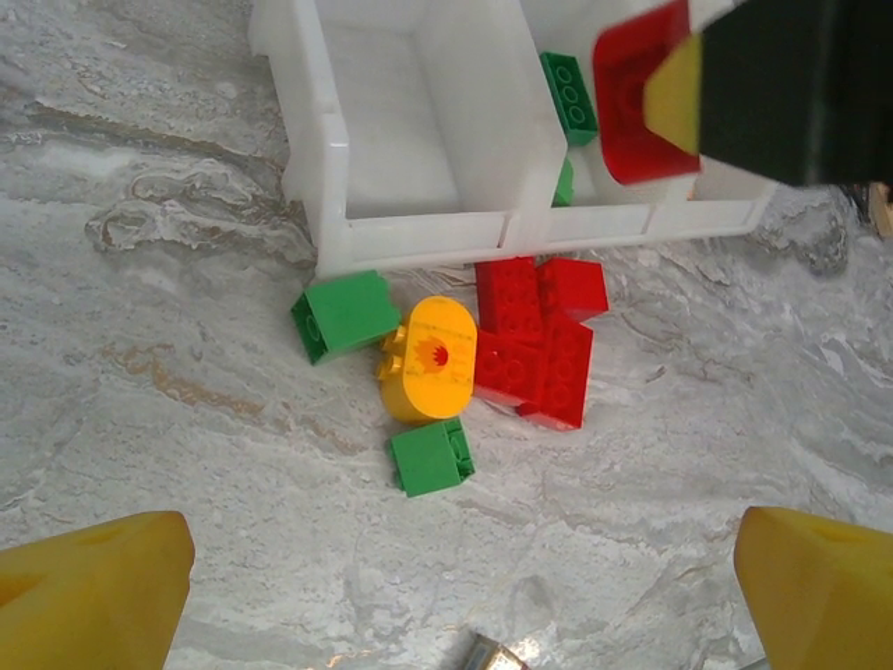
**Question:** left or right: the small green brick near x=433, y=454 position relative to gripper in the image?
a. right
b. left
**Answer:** b.

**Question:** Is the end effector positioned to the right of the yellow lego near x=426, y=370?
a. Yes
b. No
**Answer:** a.

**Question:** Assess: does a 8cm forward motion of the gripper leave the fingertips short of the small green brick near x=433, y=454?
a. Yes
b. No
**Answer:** a.

